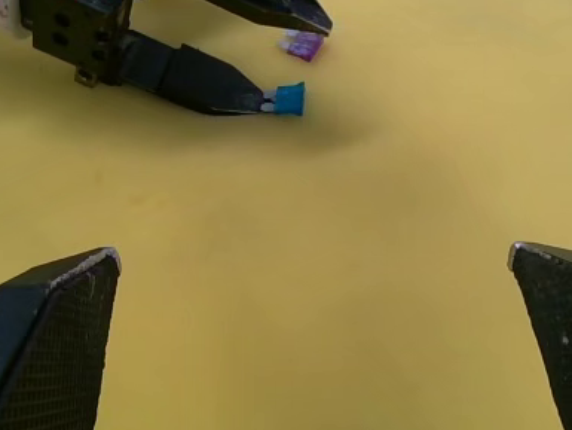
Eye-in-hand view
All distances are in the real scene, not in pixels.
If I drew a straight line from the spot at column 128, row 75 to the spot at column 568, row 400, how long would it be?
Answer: roughly 20.6 centimeters
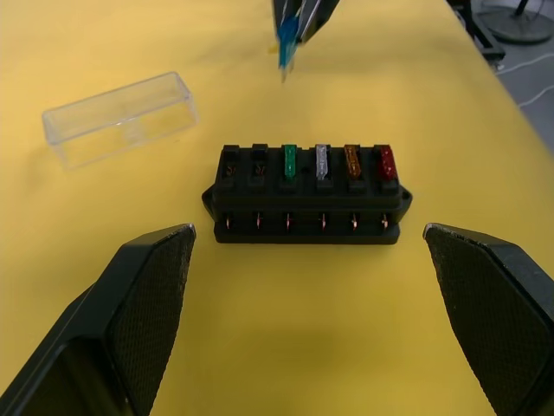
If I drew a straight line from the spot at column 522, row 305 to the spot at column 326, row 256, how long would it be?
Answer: roughly 11.0 centimeters
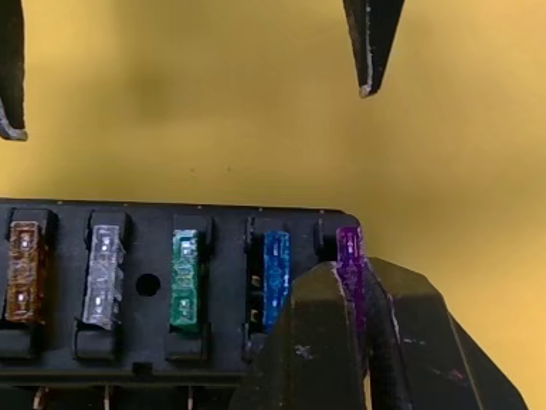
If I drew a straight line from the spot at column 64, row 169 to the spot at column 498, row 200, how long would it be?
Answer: roughly 11.3 centimeters
